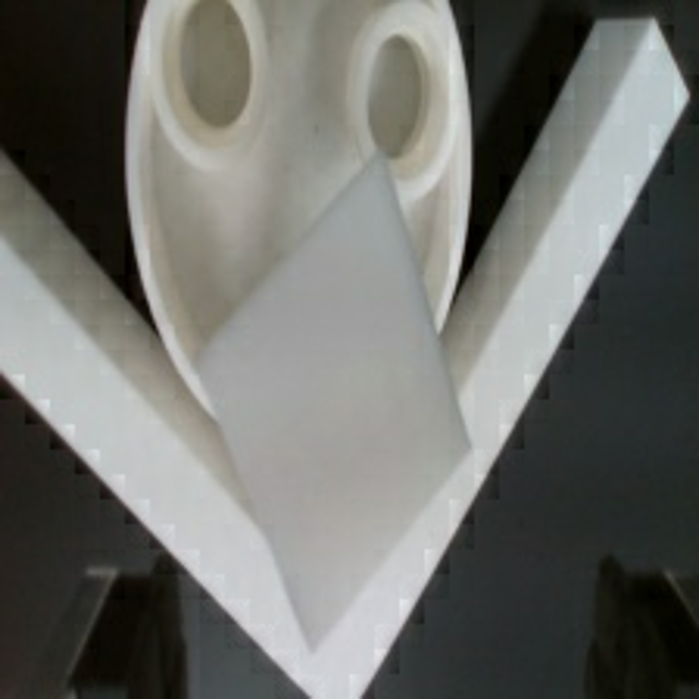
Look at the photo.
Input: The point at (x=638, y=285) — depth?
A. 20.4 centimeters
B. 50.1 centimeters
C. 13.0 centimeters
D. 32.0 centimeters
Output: A
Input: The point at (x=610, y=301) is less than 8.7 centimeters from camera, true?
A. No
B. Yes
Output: A
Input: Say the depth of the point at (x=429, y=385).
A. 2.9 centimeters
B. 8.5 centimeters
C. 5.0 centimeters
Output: B
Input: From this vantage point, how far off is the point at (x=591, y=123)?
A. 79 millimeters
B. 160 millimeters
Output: B
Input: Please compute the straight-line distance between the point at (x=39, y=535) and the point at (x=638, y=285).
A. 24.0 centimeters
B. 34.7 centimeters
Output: A
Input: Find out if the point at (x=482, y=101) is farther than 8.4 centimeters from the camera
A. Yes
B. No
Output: A
